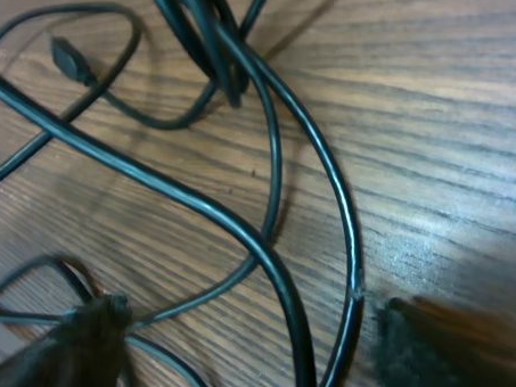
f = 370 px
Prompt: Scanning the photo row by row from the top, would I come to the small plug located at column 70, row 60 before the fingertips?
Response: yes

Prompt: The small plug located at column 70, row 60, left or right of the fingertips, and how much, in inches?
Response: 4.0in to the left

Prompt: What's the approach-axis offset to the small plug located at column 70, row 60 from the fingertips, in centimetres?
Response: 13.5cm

